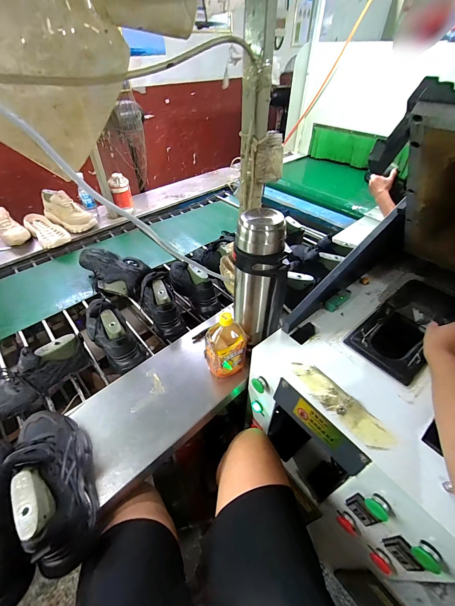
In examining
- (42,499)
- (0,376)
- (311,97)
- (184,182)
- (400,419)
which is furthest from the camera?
(311,97)

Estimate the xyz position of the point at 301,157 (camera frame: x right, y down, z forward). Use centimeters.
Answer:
(70.0, -137.9, 250.7)

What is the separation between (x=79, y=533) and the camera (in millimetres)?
468

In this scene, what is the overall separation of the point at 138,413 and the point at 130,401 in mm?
42

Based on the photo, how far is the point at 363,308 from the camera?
2.396ft

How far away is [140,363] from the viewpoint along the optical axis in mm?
794

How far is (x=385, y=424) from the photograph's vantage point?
0.505 meters

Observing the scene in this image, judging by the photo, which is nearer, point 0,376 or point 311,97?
point 0,376

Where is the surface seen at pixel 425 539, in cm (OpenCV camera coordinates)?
(33.2, 39.5, 44.2)

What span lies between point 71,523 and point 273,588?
1.221 feet

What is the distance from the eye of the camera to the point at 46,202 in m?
1.358

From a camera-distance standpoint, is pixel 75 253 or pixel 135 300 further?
pixel 75 253

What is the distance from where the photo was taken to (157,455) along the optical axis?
0.613 meters

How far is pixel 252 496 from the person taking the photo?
56.2 cm

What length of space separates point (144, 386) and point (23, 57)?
2.139 feet

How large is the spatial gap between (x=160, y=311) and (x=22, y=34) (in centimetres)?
64.4

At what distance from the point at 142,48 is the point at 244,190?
95.1cm

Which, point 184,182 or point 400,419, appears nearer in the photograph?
point 400,419

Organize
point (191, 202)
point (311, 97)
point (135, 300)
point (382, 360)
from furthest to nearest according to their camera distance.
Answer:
point (311, 97) → point (191, 202) → point (135, 300) → point (382, 360)

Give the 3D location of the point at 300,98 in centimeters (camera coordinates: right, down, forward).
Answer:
(63.3, -177.2, 228.9)

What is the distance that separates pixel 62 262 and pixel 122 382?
75.0 cm

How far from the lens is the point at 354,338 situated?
0.629 metres

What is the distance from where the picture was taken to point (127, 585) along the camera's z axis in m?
0.458
